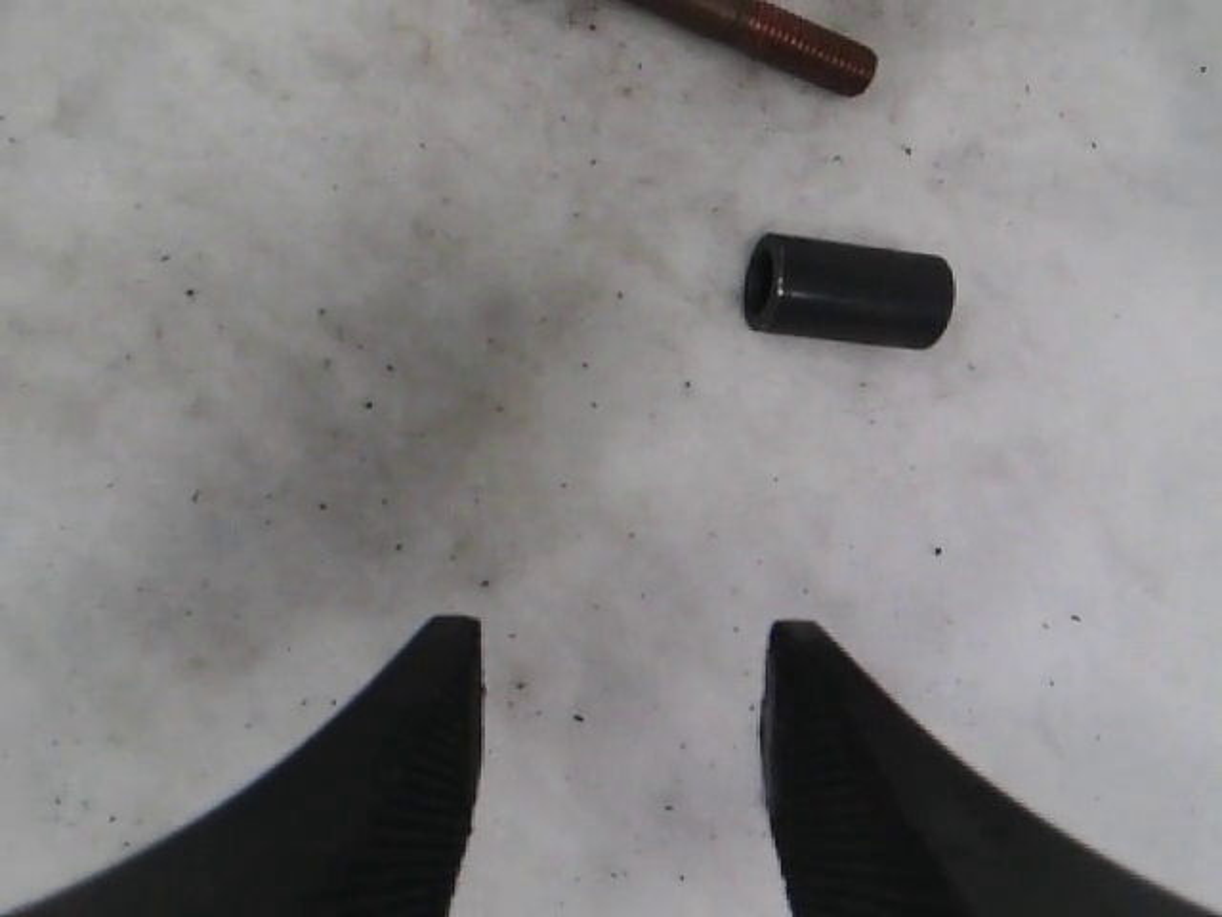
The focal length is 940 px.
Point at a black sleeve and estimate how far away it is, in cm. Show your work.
Location: (850, 291)
Edge pixels: (744, 280), (953, 306)
Span in the image = √((953 − 744)² + (306 − 280)²) = 211 px
Actual span ≈ 3.7 cm
Distance = focal length × actual span ÷ span in the image = 940 × 3.7 ÷ 211 = 16.5 cm
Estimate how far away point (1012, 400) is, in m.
0.19
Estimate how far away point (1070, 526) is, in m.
0.19
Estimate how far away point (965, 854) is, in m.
0.07
